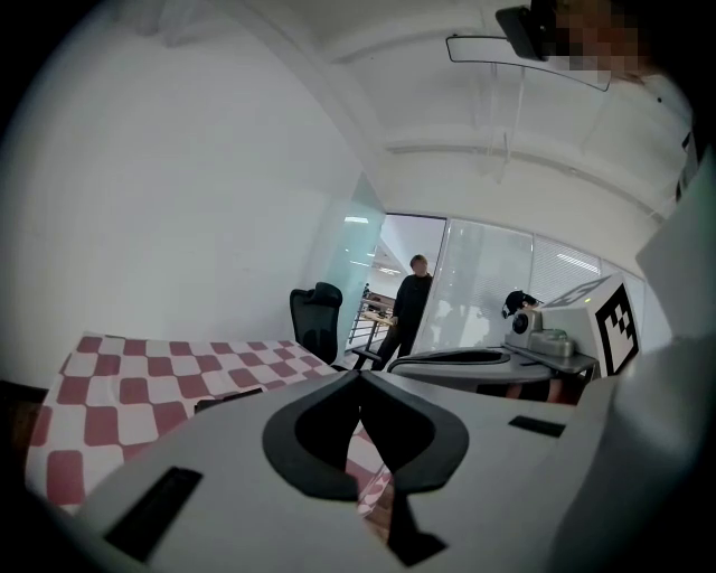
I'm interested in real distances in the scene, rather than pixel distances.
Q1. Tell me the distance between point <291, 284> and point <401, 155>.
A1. 104 inches

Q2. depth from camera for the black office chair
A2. 48 inches

